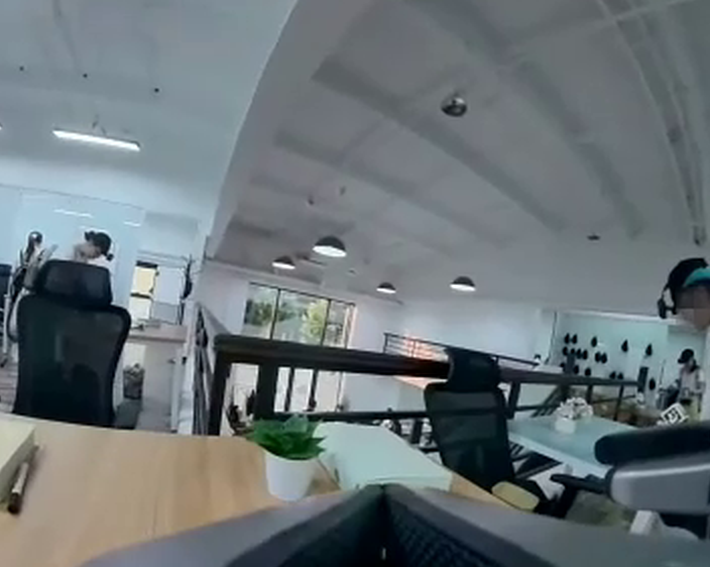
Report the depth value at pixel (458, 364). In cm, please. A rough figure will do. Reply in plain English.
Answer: In camera coordinates, pixel (458, 364) has a depth of 107cm.
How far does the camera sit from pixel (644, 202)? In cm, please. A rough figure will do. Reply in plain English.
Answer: From the lens, pixel (644, 202) is about 333cm away.
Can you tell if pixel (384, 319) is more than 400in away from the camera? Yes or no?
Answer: No.
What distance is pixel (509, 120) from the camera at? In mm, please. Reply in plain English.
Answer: The distance between the lens and pixel (509, 120) is 2999mm.
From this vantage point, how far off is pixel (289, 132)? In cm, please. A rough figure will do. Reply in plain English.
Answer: The estimated depth of pixel (289, 132) from the camera is 401cm.
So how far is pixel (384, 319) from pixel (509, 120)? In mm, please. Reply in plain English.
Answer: The 3D distance between pixel (384, 319) and pixel (509, 120) comes to 5471mm.
